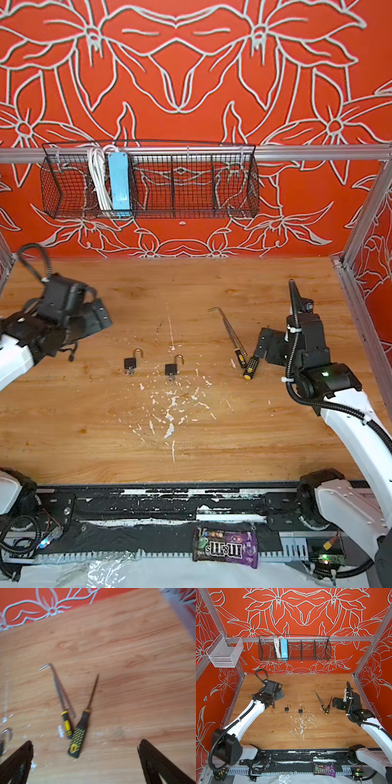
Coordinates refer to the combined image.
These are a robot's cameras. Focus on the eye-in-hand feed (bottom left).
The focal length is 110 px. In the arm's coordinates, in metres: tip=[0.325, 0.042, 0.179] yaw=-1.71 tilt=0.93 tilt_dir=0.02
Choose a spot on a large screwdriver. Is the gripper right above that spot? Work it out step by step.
Large screwdriver: at (77, 739)
Where the gripper would land: (102, 741)
Gap right in the picture ≈ -0.048 m
Gap up in the picture ≈ 0.004 m
Picture right, in the arm's axes = (cos(yaw), sin(yaw)) = (cos(-1.71), sin(-1.71)) = (-0.139, -0.990)
Picture up, in the arm's axes = (-sin(yaw), cos(yaw)) = (0.990, -0.139)
Move = gap right · picture right + gap up · picture up = -0.048 · (-0.139, -0.990) + 0.004 · (0.990, -0.139) = (0.011, 0.047) m
Target = tip + move = (0.325, 0.042) + (0.011, 0.047) = (0.336, 0.089) m
Distance to move = √(0.011² + 0.047²) = 0.048 m
Lined up (within 0.02 m)? 0.048 ≥ 0.02, so no
